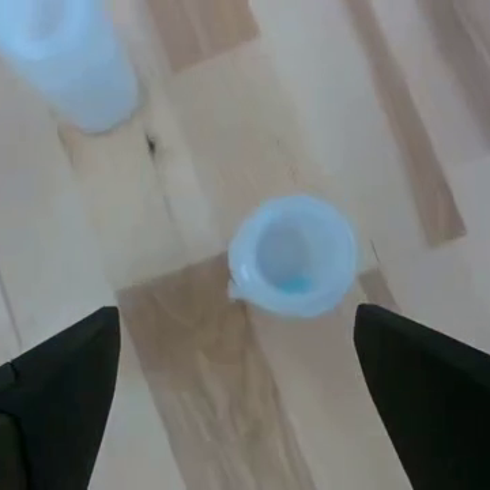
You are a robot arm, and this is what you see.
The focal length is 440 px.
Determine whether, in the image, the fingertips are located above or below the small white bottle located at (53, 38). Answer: The fingertips appear below the small white bottle located at (53, 38) in the image.
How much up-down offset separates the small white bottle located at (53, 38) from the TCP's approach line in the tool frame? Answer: That's 69 millimetres up, gripper frame.
